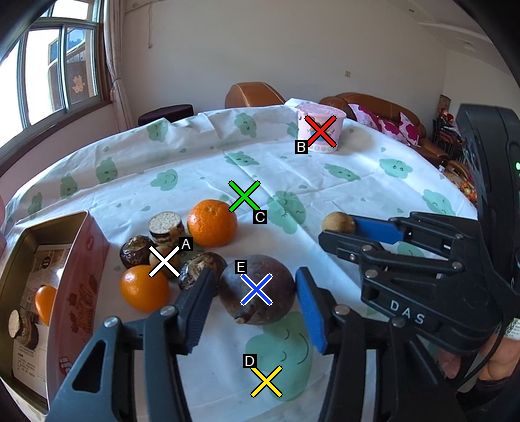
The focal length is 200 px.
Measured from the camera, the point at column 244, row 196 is 24 centimeters away.
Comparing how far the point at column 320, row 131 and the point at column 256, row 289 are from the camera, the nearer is the point at column 256, row 289.
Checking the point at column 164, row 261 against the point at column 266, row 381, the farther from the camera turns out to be the point at column 164, row 261.
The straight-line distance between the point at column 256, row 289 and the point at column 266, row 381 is 7 centimeters.
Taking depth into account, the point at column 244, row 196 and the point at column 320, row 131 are 21 centimeters apart.
